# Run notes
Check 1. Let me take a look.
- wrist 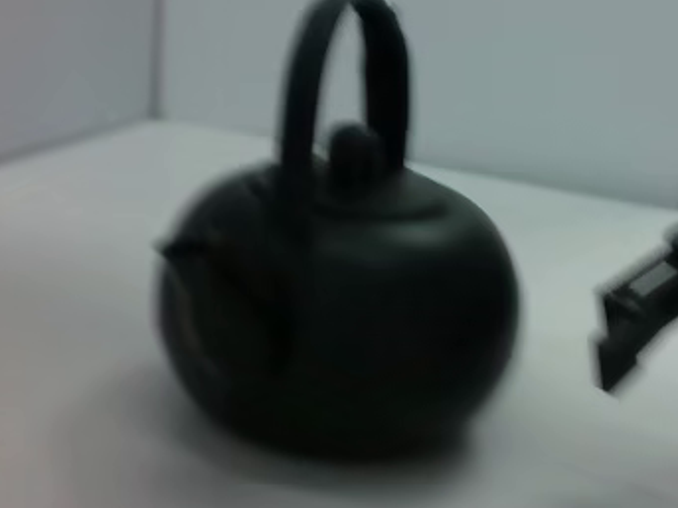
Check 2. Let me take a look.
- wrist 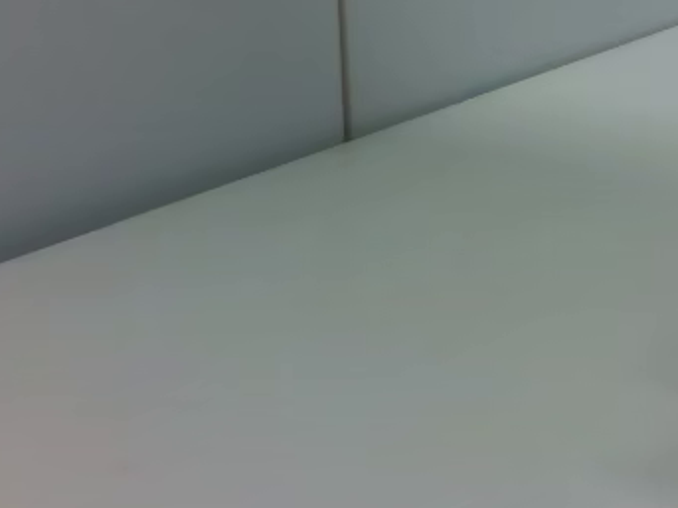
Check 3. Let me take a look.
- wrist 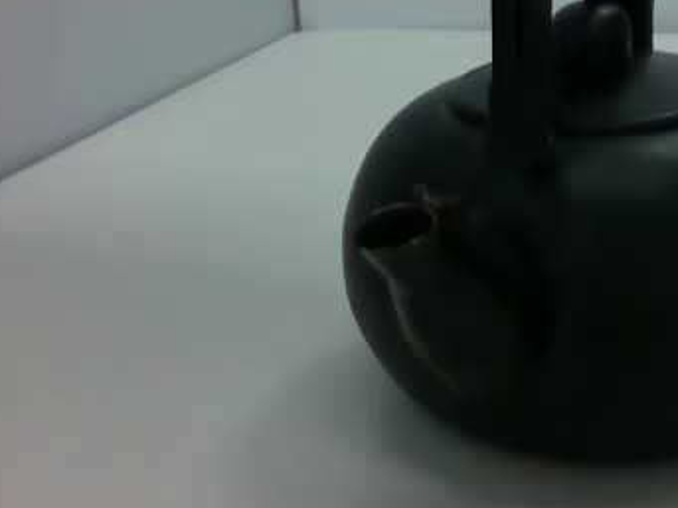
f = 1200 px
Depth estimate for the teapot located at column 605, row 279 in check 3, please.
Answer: About 10.5 inches
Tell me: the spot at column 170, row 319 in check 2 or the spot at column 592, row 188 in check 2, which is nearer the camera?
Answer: The spot at column 170, row 319 in check 2
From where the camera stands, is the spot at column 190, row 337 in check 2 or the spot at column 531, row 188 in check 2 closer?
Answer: The spot at column 190, row 337 in check 2
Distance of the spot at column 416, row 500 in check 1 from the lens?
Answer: About 15.7 inches
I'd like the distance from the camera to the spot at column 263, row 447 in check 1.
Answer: About 16.8 inches
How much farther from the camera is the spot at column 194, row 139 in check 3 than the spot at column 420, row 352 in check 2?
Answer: 9.1 inches
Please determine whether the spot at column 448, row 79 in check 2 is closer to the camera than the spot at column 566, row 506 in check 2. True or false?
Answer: False
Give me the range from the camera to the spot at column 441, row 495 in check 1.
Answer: About 16.0 inches
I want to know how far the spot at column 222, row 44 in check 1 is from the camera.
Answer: About 35.6 inches
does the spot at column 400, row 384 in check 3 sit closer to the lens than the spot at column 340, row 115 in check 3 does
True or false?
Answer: True
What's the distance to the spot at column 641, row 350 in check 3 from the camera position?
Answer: About 10.6 inches
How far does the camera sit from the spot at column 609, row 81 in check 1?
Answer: About 32.1 inches
